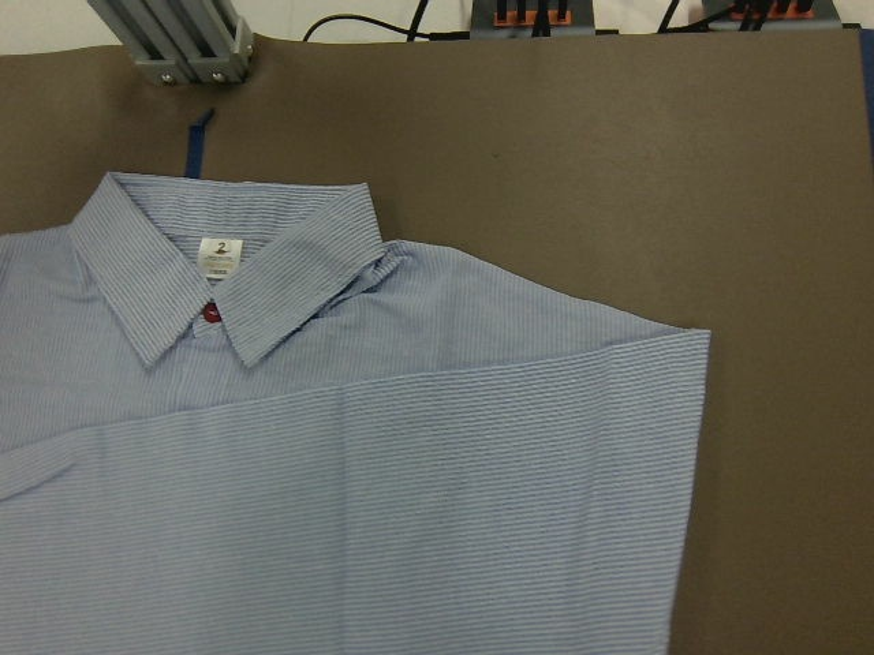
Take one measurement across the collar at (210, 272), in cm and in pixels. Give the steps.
Actual size ~ 16.2 cm
Endpoints: (86, 267), (353, 279)
Apparent size = sqrt((353 - 86)**2 + (279 - 267)**2) = 267 px
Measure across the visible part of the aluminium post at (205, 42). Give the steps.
Actual size ~ 7.4 cm
Endpoints: (120, 42), (253, 42)
Apparent size = 253 - 120 = 133 px
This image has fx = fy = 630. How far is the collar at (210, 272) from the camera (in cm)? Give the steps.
Depth = focal length * actual size / apparent size = 630 * 16.2 / 267 = 38.2 cm
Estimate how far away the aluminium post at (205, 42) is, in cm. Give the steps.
Depth = focal length * actual size / apparent size = 630 * 7.4 / 133 = 35.1 cm
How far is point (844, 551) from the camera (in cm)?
30.4
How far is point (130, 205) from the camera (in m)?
0.38
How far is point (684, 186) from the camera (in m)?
0.36
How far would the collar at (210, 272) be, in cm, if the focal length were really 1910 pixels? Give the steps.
Depth = focal length * actual size / apparent size = 1910 * 16.2 / 267 = 115.9 cm
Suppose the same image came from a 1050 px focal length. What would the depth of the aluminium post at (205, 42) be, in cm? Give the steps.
Depth = focal length * actual size / apparent size = 1050 * 7.4 / 133 = 58.4 cm
